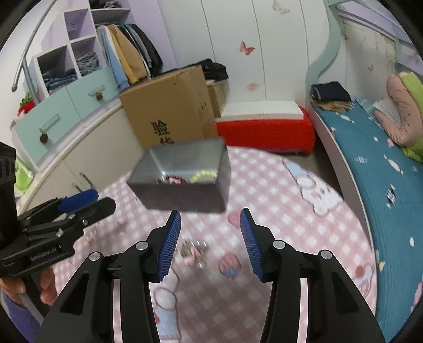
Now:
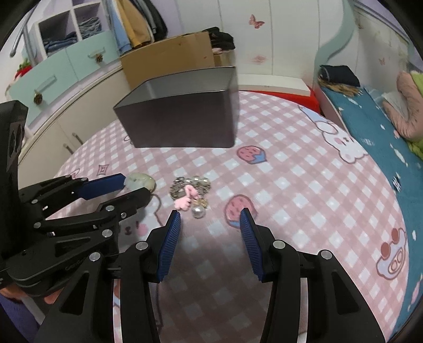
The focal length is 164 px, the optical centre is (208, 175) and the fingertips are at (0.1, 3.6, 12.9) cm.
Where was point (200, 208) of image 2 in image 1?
[202, 264]
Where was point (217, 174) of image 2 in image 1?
[213, 237]
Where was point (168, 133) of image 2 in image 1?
[174, 200]
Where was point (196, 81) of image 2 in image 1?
[193, 150]
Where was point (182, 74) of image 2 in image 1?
[180, 145]
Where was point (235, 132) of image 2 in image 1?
[226, 201]
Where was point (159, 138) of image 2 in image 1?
[167, 203]
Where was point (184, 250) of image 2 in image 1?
[193, 291]
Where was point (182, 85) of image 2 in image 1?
[181, 154]
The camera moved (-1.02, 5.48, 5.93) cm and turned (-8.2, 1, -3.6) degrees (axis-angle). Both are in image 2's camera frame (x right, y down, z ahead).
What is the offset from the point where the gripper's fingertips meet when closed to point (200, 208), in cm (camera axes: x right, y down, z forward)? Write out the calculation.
Same point in image 1: (202, 264)
Lens distortion: too large to triangulate
Estimated depth: about 14.1 cm
Right of the camera = (x - centre x) * depth / focal length = (200 - 208) * 14.1 / 164 = -0.7 cm
Down from the camera = (y - centre y) * depth / focal length = (208 - 175) * 14.1 / 164 = 2.8 cm
From the fingertips = (right, down, depth) - fingertips = (-0.7, 2.8, 14.1) - (0.1, 3.6, 12.9) = (-0.8, -0.8, 1.2) cm
Between the fingers? maybe
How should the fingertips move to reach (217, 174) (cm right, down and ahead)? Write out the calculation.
Same point in image 1: (213, 237)
Lens distortion: too large to triangulate
Estimated depth: about 16.2 cm
Right of the camera = (x - centre x) * depth / focal length = (217 - 208) * 16.2 / 164 = 0.9 cm
Down from the camera = (y - centre y) * depth / focal length = (174 - 175) * 16.2 / 164 = -0.1 cm
From the fingertips = (right, down, depth) - fingertips = (0.9, -0.1, 16.2) - (0.1, 3.6, 12.9) = (0.8, -3.7, 3.3) cm
Between the fingers? no
